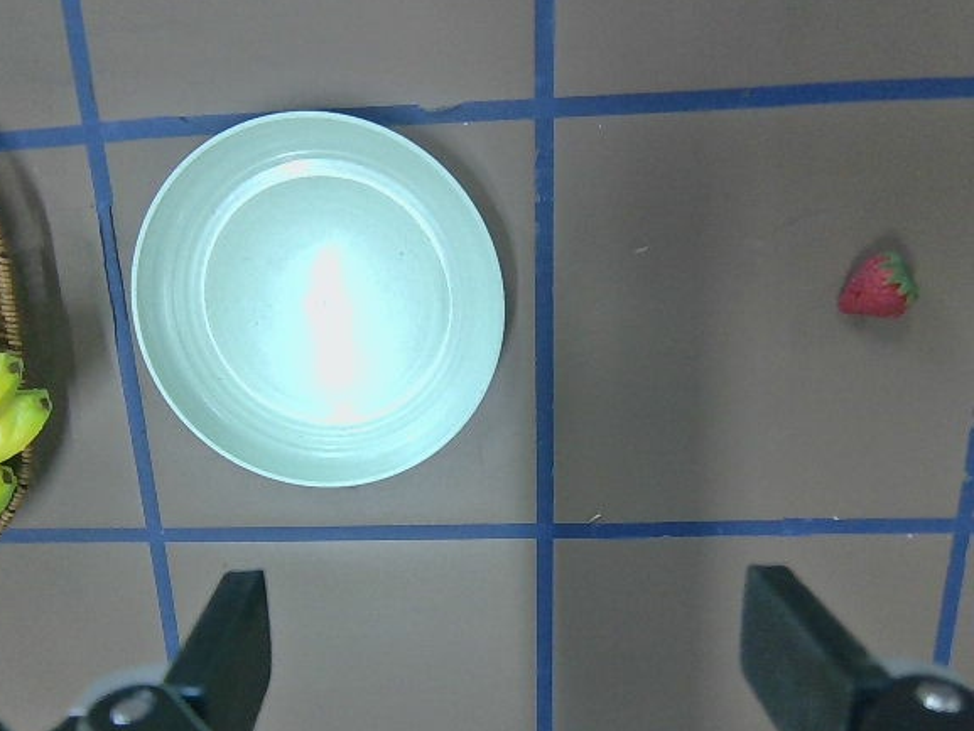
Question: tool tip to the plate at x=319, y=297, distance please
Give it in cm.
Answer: 29.6cm.

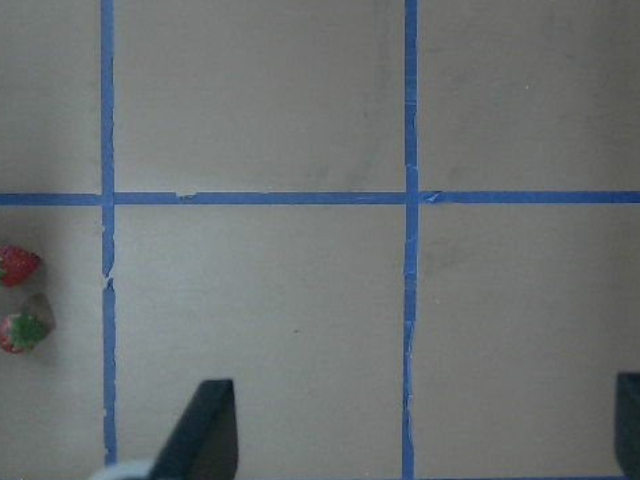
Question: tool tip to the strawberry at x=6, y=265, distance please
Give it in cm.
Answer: 43.2cm.

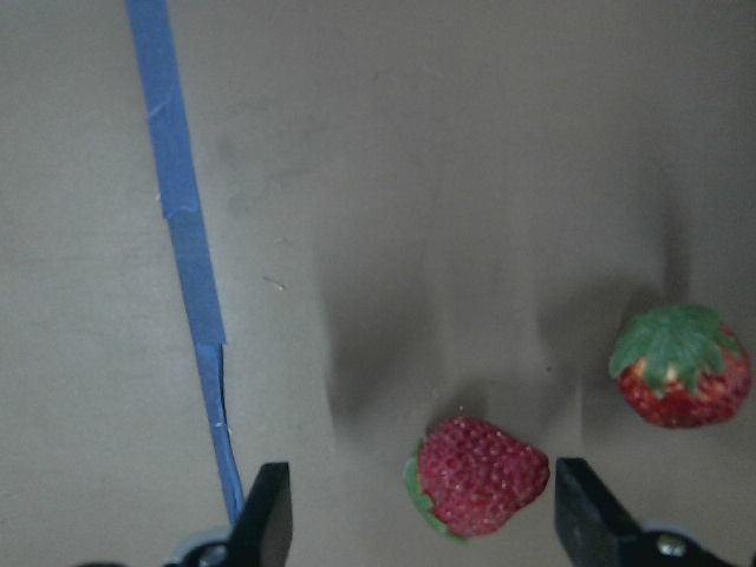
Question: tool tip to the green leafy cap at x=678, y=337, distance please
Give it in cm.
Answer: 8.0cm.

